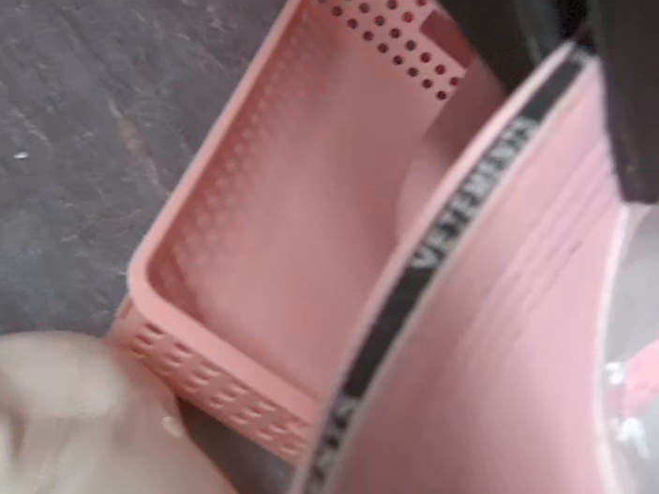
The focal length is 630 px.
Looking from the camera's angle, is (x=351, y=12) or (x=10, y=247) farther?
(x=351, y=12)

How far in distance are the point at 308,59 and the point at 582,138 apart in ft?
1.344

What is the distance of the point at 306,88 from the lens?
0.464 m

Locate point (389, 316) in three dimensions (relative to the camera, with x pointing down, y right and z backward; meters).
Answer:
(0.007, 0.006, -0.070)

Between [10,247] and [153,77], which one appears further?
[153,77]

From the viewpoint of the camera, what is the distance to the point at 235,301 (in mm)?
353

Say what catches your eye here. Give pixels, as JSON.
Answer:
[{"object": "pink brim", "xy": [503, 414]}]

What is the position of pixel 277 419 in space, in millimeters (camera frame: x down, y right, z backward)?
(74, -25, -283)

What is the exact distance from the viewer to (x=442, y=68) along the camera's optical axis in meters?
0.511

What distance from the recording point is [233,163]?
0.398m

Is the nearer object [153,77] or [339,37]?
[153,77]

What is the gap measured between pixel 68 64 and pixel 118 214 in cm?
9.5

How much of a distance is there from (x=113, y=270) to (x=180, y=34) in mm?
177

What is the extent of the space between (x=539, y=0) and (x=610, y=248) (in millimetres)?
47

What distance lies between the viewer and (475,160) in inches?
2.91

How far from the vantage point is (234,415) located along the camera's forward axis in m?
0.302

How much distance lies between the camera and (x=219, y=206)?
37.7 cm

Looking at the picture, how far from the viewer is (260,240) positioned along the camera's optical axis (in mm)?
381
